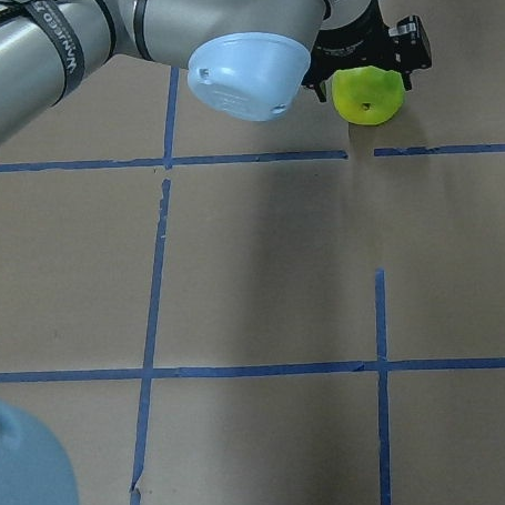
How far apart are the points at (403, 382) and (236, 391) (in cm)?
16.8
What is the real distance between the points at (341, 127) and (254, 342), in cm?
26.3
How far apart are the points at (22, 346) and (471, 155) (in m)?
0.524
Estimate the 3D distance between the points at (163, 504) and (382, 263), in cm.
31.8
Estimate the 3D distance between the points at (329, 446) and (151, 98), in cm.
45.5
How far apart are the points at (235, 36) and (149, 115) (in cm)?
44.3
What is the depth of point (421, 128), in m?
0.893
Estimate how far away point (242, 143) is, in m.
0.900
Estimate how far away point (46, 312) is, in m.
0.830
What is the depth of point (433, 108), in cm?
90.1
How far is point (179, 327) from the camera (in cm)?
81.1
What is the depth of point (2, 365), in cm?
80.4
